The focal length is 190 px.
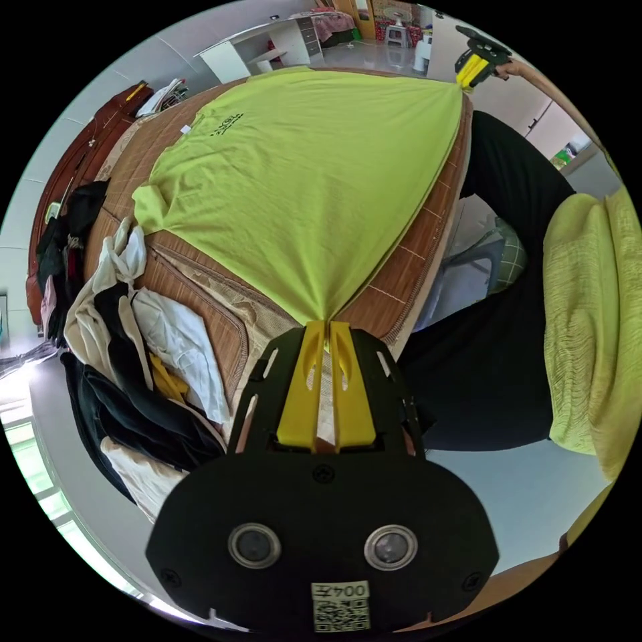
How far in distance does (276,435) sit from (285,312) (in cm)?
22.6

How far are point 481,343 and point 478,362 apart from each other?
0.101 ft

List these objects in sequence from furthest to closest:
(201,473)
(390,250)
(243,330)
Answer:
(243,330)
(390,250)
(201,473)

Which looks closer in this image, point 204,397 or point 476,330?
point 476,330

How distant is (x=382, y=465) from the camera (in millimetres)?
47

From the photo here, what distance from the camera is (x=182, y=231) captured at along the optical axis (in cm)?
31.8

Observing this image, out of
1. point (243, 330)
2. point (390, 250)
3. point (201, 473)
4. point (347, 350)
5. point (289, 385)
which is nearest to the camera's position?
point (201, 473)

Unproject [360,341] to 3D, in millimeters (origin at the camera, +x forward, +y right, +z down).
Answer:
(105, 20, 8)

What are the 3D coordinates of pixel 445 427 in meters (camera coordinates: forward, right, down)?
(0.225, 0.183, 0.151)

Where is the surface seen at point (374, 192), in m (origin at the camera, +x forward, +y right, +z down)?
(0.241, 0.078, -0.206)

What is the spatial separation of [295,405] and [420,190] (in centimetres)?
32.4

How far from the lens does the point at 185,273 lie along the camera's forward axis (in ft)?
1.082

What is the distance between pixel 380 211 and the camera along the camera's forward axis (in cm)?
24.3

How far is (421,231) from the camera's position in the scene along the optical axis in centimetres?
22.5

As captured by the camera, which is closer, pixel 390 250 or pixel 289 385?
pixel 289 385

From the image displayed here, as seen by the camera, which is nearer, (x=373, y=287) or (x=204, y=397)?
(x=373, y=287)

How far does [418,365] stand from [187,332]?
424 millimetres

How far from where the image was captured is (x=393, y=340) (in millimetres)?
245

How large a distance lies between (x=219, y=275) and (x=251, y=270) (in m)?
0.091

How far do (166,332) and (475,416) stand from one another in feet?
1.888

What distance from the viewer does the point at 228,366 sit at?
0.313 meters

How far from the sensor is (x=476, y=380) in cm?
20.9

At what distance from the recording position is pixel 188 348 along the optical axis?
31.7cm
